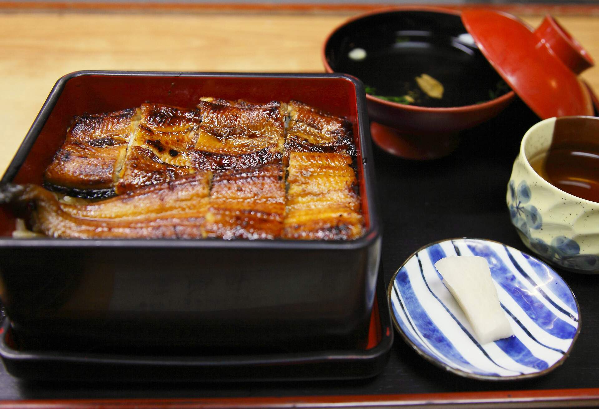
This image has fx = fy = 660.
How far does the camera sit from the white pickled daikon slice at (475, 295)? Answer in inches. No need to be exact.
Estimated at 11 in.
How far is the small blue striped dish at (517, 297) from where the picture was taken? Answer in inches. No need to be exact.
I'd estimate 12 in.
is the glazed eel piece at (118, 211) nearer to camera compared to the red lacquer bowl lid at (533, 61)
yep
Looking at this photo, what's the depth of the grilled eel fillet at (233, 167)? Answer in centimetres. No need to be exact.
The depth is 29 cm.
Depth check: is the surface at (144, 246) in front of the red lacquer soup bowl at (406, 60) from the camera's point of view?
yep
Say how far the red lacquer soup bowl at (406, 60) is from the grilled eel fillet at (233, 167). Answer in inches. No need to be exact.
It's about 7 in.
